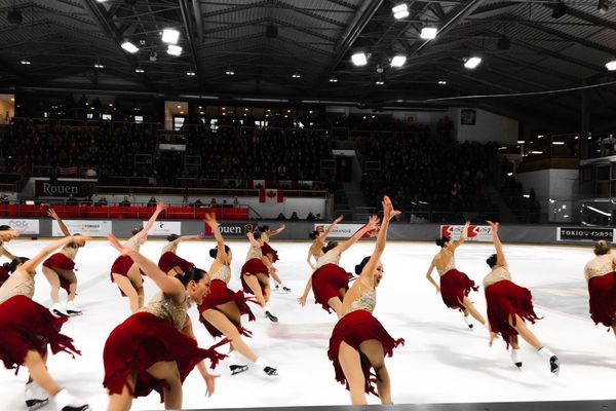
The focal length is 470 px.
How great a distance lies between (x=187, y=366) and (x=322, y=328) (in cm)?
430

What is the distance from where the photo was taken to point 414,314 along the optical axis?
8180 mm

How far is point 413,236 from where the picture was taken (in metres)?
23.6

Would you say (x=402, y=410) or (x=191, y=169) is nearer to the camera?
(x=402, y=410)

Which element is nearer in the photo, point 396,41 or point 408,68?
point 396,41

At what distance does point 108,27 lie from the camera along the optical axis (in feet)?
64.0

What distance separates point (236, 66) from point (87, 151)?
35.6ft

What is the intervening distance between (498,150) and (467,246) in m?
17.2

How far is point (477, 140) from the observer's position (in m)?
37.1

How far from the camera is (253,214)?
88.1 feet

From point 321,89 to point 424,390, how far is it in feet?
102

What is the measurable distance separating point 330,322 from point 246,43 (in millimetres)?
21816

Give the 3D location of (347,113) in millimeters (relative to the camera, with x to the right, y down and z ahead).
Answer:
(3144, -7309, 37688)

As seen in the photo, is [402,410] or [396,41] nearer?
[402,410]

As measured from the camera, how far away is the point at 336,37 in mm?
23406

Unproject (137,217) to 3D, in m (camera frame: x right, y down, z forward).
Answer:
(-8.02, 0.55, 22.23)

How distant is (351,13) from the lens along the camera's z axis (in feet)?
66.6

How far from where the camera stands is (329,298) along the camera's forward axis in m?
6.07

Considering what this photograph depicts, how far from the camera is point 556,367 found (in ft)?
16.2

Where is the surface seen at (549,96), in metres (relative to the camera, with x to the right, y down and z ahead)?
(16.16, -7.31, 31.67)

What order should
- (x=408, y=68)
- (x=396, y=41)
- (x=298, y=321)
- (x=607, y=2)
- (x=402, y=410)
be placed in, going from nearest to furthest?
1. (x=402, y=410)
2. (x=298, y=321)
3. (x=607, y=2)
4. (x=396, y=41)
5. (x=408, y=68)

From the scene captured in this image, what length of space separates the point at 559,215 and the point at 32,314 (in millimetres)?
25170

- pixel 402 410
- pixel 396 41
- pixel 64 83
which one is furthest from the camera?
pixel 64 83
